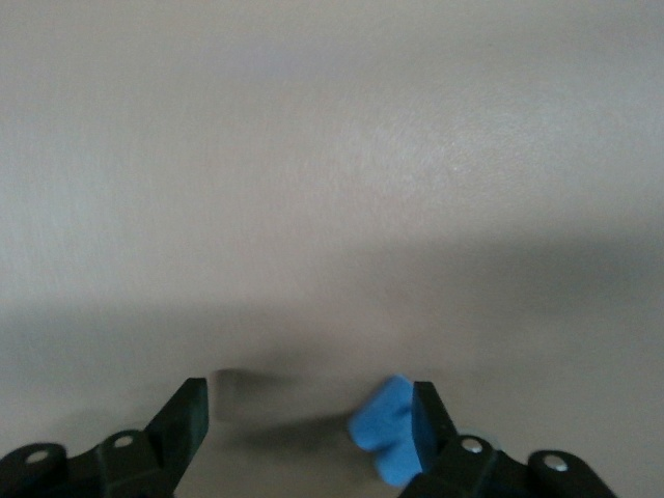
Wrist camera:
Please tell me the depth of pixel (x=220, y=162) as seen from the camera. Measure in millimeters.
I'd estimate 155 mm.
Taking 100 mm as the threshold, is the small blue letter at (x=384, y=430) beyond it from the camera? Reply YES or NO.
YES
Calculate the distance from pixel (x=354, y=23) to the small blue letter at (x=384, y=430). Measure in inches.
Somewhere around 6.3 in.
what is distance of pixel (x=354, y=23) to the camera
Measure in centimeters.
Somewhere near 15.9 cm.
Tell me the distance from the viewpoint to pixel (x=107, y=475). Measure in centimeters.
Maybe 9.1 cm.
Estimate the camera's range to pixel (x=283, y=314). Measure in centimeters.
It's roughly 15.9 cm from the lens.
